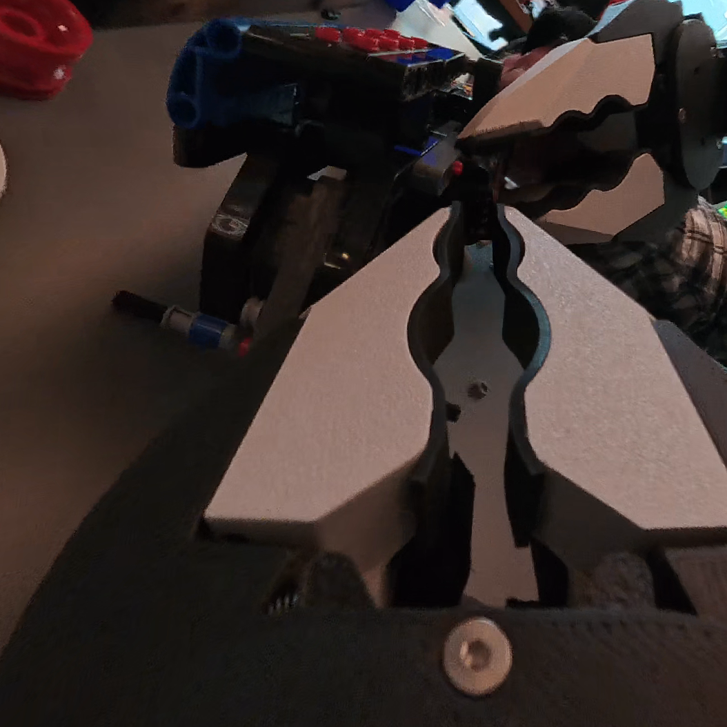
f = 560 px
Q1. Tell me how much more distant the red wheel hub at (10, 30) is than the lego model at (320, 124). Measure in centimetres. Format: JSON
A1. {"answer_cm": 2.8}

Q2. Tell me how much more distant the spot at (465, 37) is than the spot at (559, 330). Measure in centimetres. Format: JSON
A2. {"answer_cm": 45.6}

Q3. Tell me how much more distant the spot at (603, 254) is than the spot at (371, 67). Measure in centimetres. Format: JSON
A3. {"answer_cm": 23.7}

